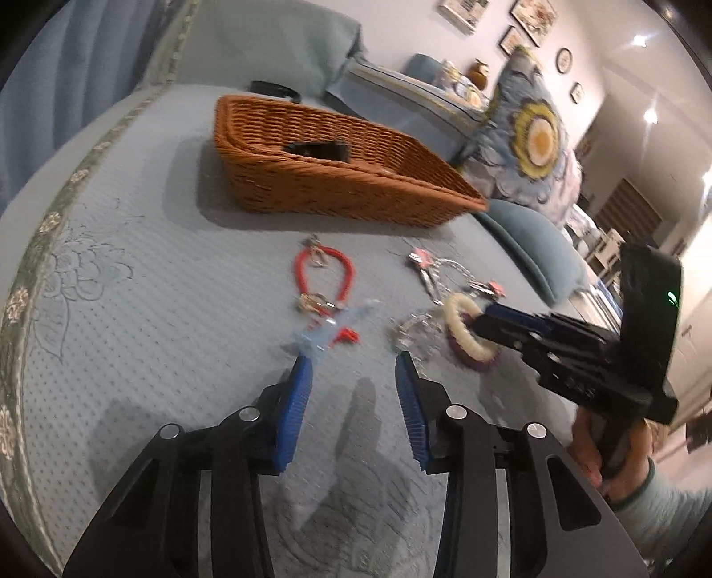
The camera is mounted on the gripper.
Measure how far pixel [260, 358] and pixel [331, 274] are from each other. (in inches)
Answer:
Somewhere around 3.3 inches.
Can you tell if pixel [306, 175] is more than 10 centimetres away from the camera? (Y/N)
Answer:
Y
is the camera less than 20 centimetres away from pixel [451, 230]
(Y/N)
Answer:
N
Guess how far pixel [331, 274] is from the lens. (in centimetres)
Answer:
Approximately 19.2 centimetres.
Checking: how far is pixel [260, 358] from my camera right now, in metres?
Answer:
Maybe 0.130 metres.
